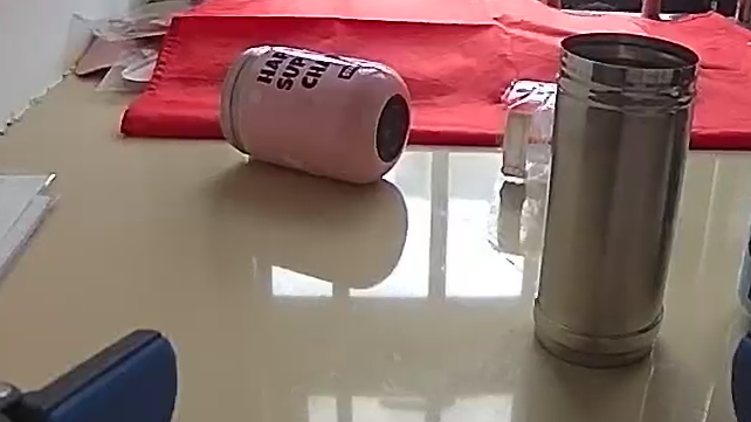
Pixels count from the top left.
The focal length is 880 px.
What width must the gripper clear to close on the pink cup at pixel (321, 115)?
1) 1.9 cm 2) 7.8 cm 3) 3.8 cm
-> 2
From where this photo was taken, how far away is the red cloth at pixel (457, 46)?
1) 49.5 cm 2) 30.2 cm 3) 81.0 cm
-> 3
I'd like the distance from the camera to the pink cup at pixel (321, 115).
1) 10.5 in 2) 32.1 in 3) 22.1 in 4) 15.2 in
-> 3
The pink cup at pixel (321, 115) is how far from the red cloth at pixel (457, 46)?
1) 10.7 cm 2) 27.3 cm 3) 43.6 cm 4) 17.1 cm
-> 2
